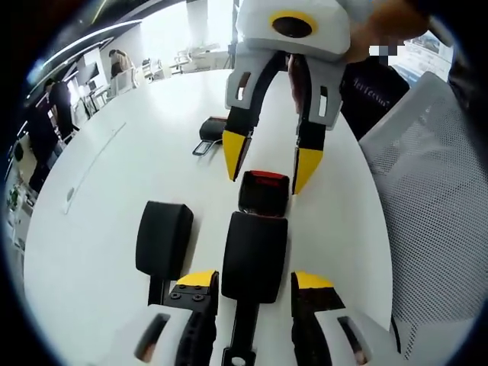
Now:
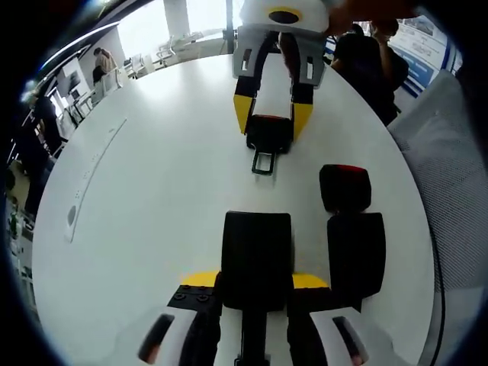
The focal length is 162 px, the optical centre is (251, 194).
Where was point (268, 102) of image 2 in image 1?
hidden
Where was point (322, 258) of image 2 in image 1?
[222, 250]
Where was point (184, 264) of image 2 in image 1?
[126, 232]
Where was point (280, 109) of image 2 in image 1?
hidden
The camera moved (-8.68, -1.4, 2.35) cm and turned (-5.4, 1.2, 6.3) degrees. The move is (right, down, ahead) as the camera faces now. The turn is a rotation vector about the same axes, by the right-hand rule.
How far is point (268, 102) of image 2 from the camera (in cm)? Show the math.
Same point in image 1: hidden, so can't triangulate
Depth: about 23.4 cm
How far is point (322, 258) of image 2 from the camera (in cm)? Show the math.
Same point in image 1: (222, 250)
Lens distortion: too large to triangulate
Depth: about 12.3 cm
